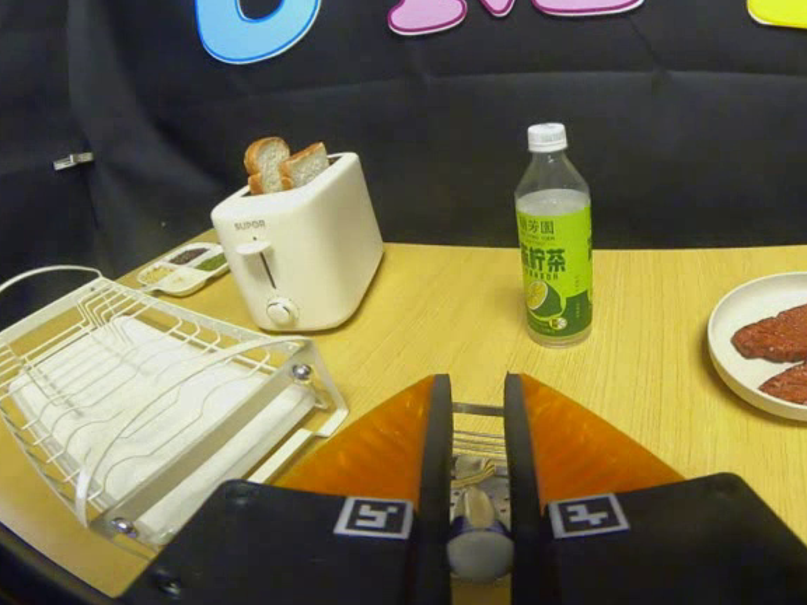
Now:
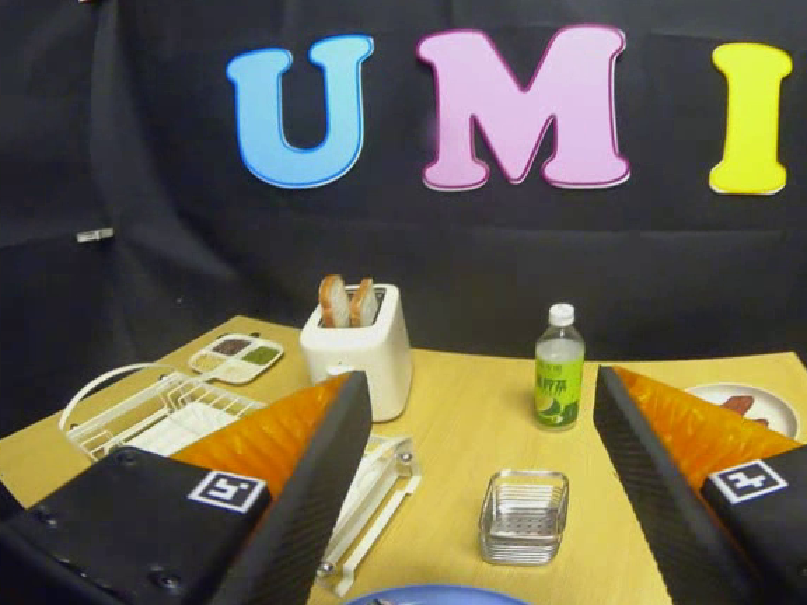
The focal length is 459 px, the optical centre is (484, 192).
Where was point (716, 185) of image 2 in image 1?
[757, 15]
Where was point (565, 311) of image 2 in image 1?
[551, 130]
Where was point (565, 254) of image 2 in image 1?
[574, 103]
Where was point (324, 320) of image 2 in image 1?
[251, 190]
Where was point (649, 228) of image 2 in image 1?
[679, 68]
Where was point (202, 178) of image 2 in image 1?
[172, 82]
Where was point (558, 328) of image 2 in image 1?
[545, 161]
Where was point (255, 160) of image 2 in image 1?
[213, 41]
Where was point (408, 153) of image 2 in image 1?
[373, 3]
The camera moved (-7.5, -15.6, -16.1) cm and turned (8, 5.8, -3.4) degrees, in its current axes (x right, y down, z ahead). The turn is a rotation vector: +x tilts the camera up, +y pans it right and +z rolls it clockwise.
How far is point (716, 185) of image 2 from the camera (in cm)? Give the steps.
In image 1: (757, 15)
Lens distortion: too large to triangulate
Estimated depth ~ 70.4 cm
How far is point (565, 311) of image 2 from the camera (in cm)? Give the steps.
In image 1: (551, 130)
Lens distortion: too large to triangulate
Estimated depth ~ 49.9 cm
